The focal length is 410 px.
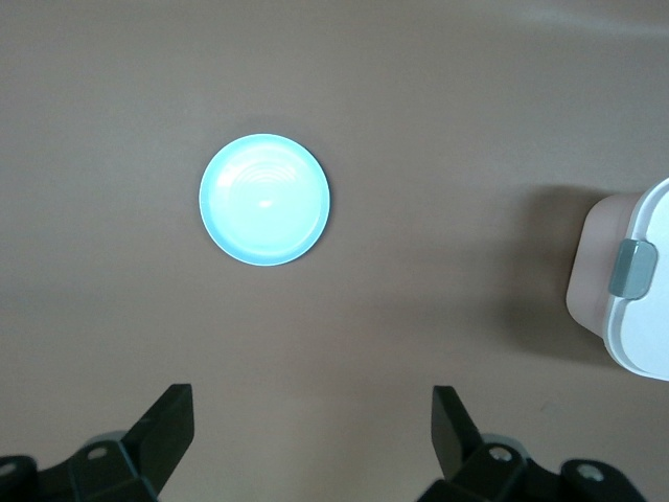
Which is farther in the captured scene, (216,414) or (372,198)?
(216,414)

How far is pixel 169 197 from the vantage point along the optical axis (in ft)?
1.935

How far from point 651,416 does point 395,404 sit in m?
0.400

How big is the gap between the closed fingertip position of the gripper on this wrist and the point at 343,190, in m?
0.451

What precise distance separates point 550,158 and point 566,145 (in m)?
0.028

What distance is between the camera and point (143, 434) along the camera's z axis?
115mm

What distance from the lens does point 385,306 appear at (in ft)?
1.997

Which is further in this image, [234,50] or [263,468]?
[263,468]

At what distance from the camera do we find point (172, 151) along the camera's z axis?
0.581 metres

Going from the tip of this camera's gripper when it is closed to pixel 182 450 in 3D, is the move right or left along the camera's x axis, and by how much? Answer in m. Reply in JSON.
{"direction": "left", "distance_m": 0.044}

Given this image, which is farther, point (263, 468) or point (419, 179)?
point (263, 468)

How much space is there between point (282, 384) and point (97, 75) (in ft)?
1.718

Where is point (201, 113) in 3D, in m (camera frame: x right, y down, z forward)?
(-0.195, -0.202, 0.574)

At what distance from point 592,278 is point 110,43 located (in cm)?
73.0

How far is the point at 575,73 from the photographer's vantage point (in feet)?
1.849

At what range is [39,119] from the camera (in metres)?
0.577

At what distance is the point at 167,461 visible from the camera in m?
0.130

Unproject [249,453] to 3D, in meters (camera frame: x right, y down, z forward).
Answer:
(-0.141, 0.315, 0.642)

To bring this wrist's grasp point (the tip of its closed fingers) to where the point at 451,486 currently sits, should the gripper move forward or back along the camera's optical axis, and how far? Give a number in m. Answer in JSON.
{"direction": "back", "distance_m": 0.078}

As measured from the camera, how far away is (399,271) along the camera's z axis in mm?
602

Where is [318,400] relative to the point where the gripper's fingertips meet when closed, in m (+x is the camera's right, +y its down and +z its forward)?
(-0.020, 0.162, 0.465)

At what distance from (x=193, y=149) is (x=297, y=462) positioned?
0.508m

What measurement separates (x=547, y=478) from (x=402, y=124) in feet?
1.746

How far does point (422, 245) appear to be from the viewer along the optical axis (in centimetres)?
59.6

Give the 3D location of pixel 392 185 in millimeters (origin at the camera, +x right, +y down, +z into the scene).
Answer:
(79, -101, 586)
